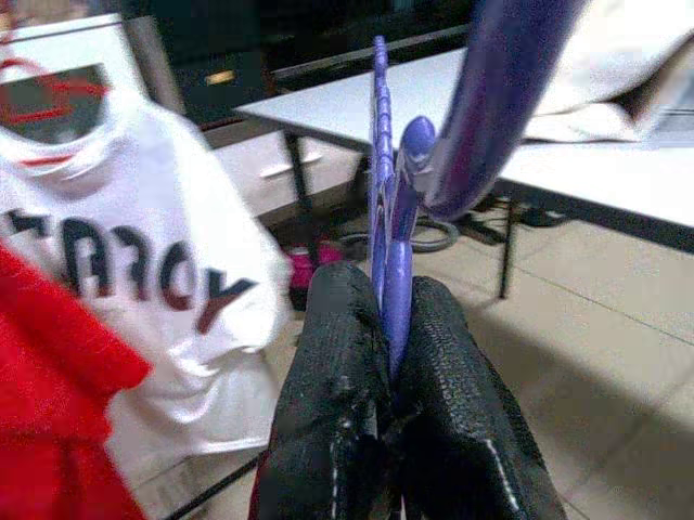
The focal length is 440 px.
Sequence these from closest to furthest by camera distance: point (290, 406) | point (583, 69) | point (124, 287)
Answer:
point (290, 406) < point (583, 69) < point (124, 287)

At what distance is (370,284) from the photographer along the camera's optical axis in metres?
0.08

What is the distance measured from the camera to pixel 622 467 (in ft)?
2.78

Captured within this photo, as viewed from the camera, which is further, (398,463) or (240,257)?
(240,257)

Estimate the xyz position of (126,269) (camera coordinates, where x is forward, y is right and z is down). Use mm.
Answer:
(543, -271, 13)

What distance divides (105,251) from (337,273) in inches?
21.13

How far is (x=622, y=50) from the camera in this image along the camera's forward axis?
14.72 inches

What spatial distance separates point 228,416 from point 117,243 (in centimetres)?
30.2

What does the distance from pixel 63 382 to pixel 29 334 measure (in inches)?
2.49

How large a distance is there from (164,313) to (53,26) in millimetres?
679

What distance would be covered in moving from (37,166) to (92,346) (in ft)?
0.70

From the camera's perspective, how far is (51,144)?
0.50 m

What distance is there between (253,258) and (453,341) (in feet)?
1.57

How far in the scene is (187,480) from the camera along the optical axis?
939 millimetres

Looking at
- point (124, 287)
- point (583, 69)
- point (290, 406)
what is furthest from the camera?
point (124, 287)

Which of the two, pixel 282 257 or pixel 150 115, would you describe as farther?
pixel 282 257

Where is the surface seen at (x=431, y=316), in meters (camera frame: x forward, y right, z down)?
(0.072, 0.014, 0.010)

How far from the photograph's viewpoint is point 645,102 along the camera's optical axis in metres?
0.39

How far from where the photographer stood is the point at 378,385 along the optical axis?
6.2 centimetres

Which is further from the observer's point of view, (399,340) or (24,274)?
(24,274)

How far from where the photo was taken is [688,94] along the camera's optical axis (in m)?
0.39

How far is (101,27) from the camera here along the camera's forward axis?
0.88 metres

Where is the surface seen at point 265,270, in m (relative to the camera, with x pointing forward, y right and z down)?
(0.549, -0.100, 0.015)
